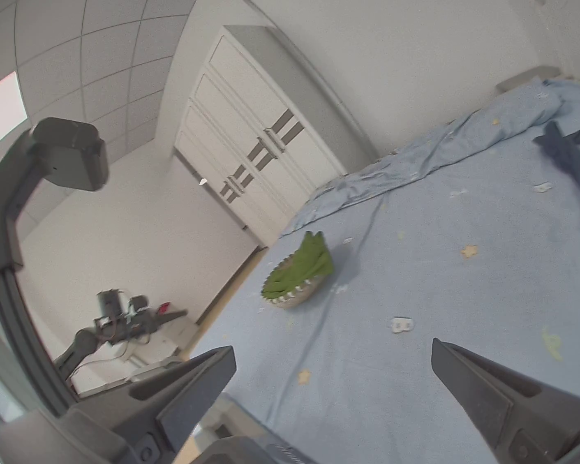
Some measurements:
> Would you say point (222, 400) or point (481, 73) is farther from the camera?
point (481, 73)
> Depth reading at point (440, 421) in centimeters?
16.1 cm
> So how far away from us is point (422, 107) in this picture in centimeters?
130.7 cm
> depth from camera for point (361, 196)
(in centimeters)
96.8 cm
